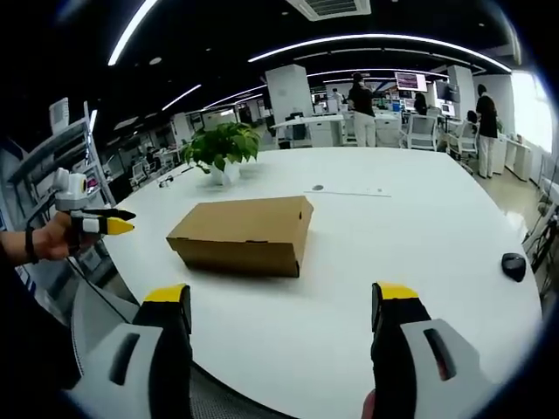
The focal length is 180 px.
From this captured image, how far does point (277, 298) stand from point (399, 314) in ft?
0.858

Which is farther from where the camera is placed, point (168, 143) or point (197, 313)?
point (168, 143)

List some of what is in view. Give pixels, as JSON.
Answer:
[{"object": "dark mouse", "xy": [514, 265]}]

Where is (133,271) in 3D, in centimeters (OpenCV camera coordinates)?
(-45.0, 19.9, 40.3)

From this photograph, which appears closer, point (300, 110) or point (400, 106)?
point (400, 106)

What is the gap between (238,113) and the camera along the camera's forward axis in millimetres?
5560

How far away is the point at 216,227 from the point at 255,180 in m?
0.485

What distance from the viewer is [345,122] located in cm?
277.3

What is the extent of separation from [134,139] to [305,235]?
21.914 ft

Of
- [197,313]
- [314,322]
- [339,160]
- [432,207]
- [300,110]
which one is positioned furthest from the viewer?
[300,110]

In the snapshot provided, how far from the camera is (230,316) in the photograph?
0.271 metres

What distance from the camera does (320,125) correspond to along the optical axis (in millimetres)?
2944

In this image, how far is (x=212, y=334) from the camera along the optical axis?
23.9cm

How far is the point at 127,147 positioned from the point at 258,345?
6660 mm

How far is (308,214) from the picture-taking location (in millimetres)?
387

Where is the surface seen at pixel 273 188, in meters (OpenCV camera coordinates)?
(-0.025, -0.069, 0.700)

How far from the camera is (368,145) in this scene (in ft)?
8.094

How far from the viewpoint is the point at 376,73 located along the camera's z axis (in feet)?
14.166
